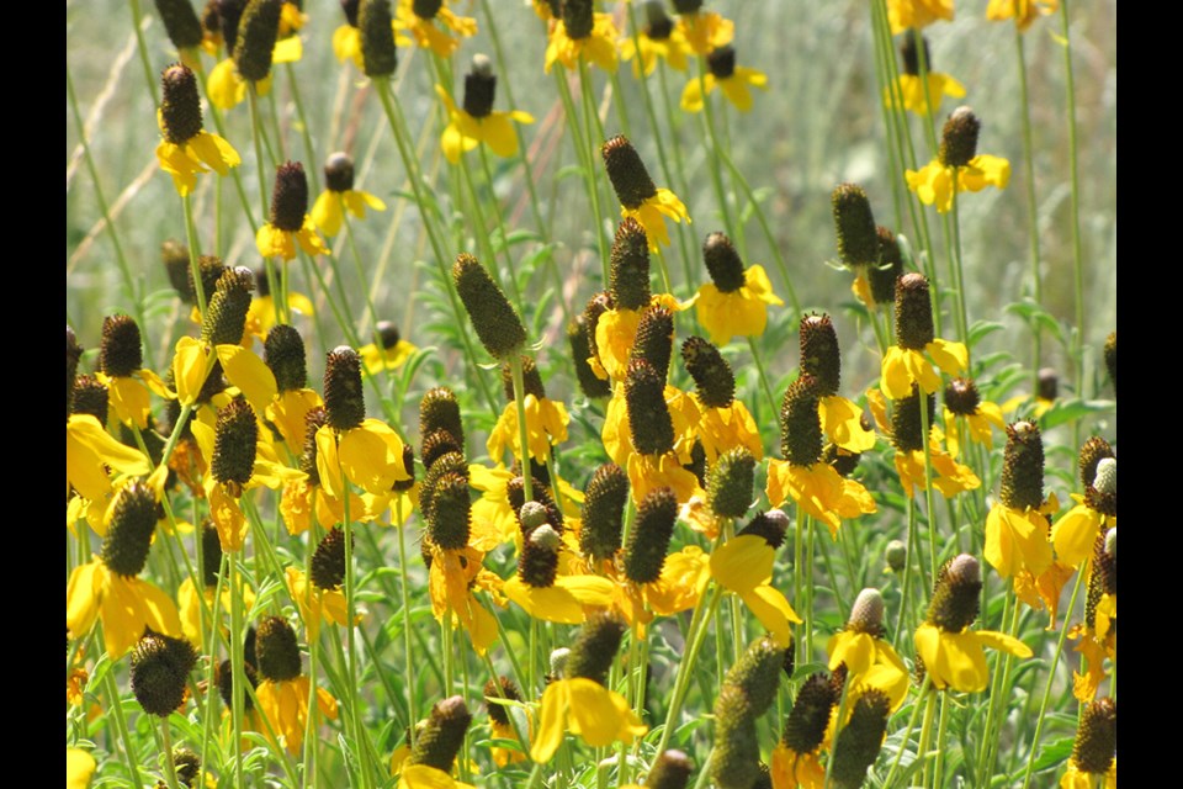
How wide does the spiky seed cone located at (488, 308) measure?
12 millimetres
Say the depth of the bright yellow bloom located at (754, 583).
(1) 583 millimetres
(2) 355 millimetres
1
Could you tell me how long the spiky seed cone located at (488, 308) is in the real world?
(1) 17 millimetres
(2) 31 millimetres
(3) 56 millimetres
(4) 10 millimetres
2
